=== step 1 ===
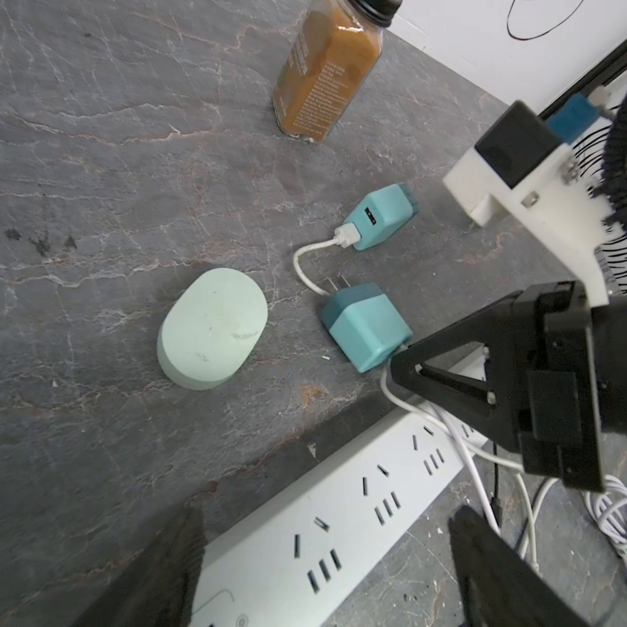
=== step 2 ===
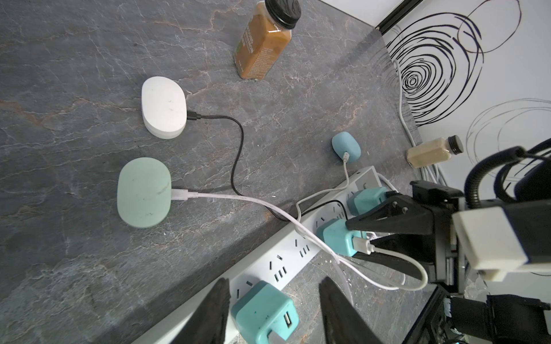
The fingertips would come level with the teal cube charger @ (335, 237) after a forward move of 4.8 inches.
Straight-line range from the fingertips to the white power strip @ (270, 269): 4.9 inches.
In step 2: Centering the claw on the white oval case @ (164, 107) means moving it 4.3 inches left and 2.2 inches up.
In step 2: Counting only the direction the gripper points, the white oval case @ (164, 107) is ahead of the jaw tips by 5.5 inches.
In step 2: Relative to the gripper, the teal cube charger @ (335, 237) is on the right.
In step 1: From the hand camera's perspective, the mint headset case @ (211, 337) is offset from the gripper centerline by 0.3 inches up.
